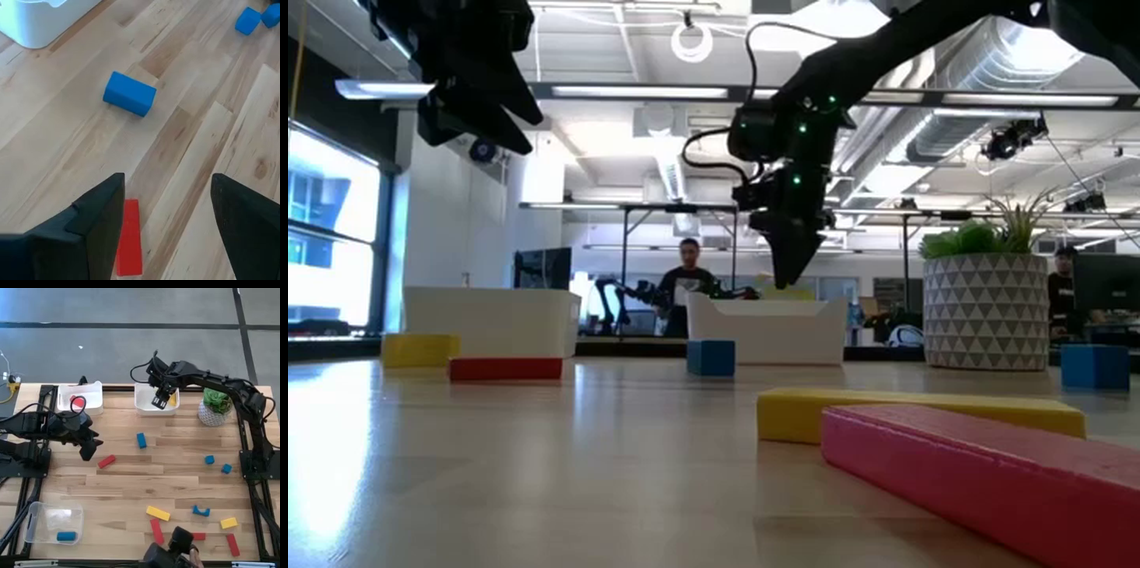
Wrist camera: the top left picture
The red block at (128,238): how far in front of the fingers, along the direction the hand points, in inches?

4.7 in

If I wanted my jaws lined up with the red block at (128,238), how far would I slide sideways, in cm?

left: 3.3 cm

